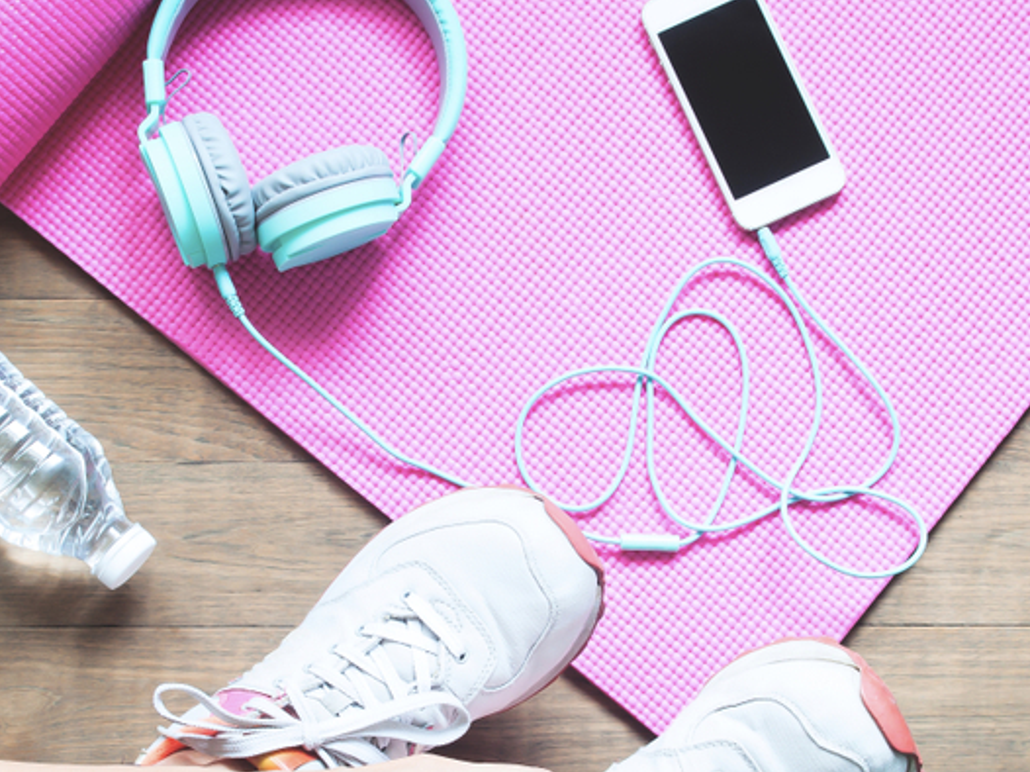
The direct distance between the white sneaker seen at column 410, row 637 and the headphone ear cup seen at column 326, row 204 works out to 19 centimeters.
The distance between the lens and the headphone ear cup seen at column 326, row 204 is 61 centimeters.
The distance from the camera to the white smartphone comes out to 66 centimeters.
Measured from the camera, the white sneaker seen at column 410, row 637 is 63 centimeters away.
